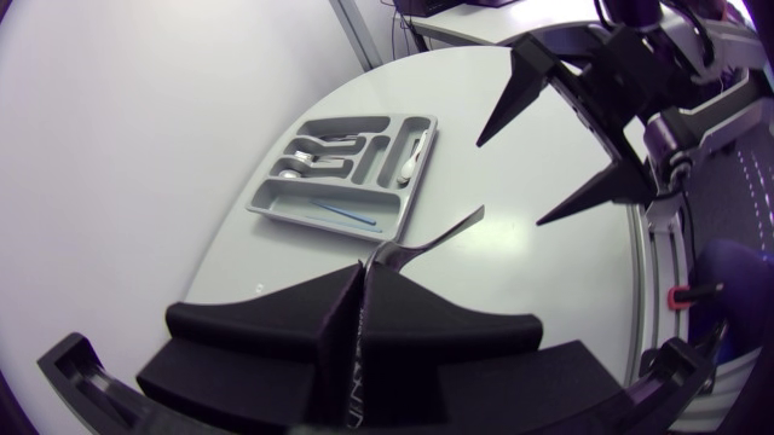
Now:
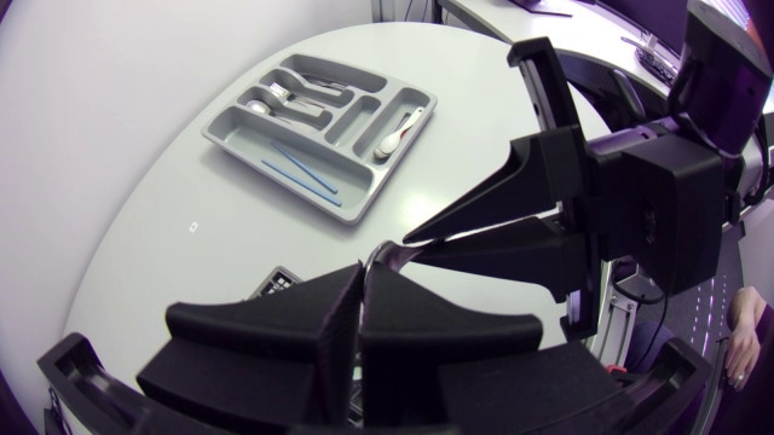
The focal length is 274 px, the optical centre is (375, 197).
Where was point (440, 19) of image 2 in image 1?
[425, 47]
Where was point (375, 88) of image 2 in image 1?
[382, 128]
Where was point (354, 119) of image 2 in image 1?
[373, 158]
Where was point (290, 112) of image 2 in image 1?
[318, 171]
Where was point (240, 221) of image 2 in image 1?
[298, 271]
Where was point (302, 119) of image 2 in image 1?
[329, 172]
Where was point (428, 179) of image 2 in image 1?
[449, 187]
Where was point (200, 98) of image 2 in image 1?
[236, 181]
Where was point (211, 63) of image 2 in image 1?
[237, 148]
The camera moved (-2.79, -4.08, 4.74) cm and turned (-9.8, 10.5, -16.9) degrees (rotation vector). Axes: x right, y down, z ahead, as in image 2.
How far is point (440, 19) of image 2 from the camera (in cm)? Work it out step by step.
In image 1: (425, 47)
Lens distortion: too large to triangulate
Estimated depth ~ 114.5 cm
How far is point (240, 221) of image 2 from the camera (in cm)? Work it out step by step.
In image 1: (298, 271)
Lens distortion: too large to triangulate
Estimated depth ~ 39.4 cm
